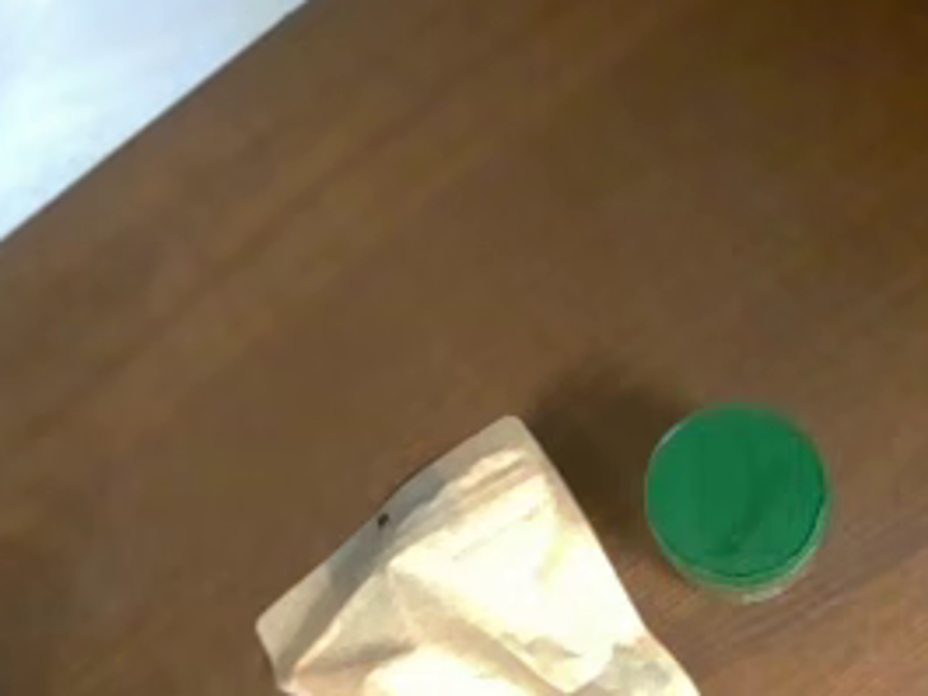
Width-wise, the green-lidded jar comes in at 0.065 meters.
